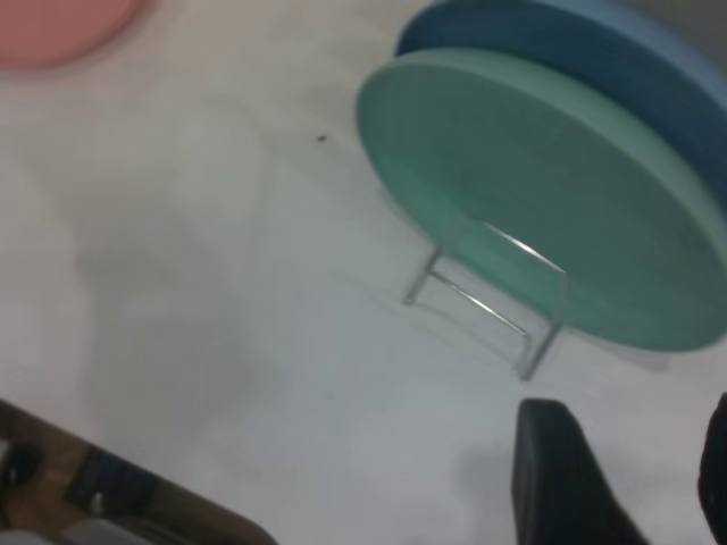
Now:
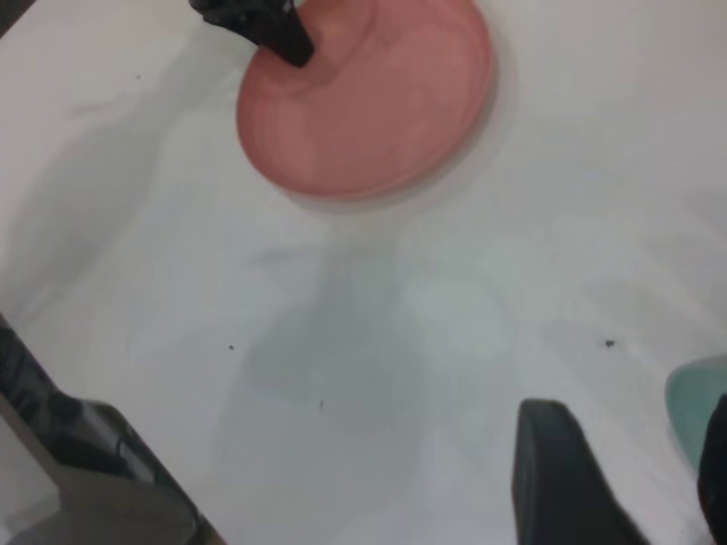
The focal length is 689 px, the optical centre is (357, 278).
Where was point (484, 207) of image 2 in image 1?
[194, 47]
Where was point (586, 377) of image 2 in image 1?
[312, 170]
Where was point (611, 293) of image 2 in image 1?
[317, 98]
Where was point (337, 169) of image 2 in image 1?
[39, 37]
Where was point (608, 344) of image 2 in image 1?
[323, 139]
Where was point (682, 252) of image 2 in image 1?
[364, 53]
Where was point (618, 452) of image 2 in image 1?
[347, 221]
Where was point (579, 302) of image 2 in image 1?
[294, 112]
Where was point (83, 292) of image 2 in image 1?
out of view
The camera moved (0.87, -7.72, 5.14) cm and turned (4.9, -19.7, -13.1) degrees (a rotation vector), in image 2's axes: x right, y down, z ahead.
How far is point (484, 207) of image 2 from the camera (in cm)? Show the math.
Match in image 1: (194, 47)
Lens distortion: small
Without the rotation = (194, 47) rotated by (-4.9, 19.7, 13.1) degrees = (481, 110)
Parallax in y = 110 - 207 = -97 px
Pixels from centre = 110 - 278 = -168 px
Depth = (focal length * move down - pixels from centre * move ahead) / parallax = (689 * (-7.72) - (-168) * 5.14) / (-97) = (-5319.08 - (-863.52)) / (-97) = -4455.56 / (-97) = 45.9 cm
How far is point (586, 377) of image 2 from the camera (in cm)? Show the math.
Match in image 1: (312, 170)
Lens distortion: small
Without the rotation = (312, 170) rotated by (-4.9, 19.7, 13.1) degrees = (572, 247)
Parallax in y = 247 - 377 = -130 px
Pixels from centre = 247 - 278 = -31 px
Depth = (focal length * move down - pixels from centre * move ahead) / parallax = (689 * (-7.72) - (-31) * 5.14) / (-130) = (-5319.08 - (-159.34)) / (-130) = -5159.74 / (-130) = 39.7 cm
